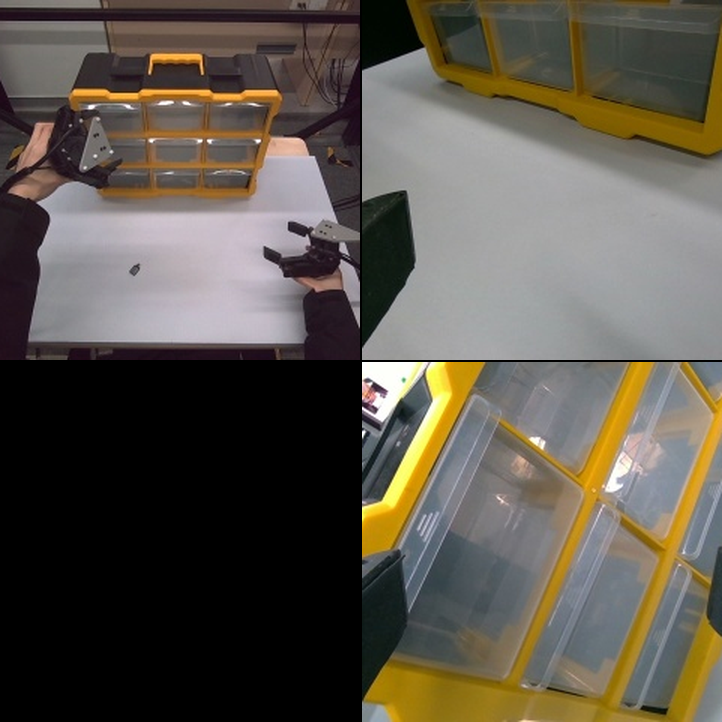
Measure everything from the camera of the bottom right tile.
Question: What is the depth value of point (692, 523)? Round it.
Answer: 0.26 m

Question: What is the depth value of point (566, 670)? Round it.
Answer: 0.20 m

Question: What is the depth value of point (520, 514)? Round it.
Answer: 0.17 m

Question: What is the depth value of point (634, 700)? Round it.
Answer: 0.24 m

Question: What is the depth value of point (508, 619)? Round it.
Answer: 0.17 m

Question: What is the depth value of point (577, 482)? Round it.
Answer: 0.19 m

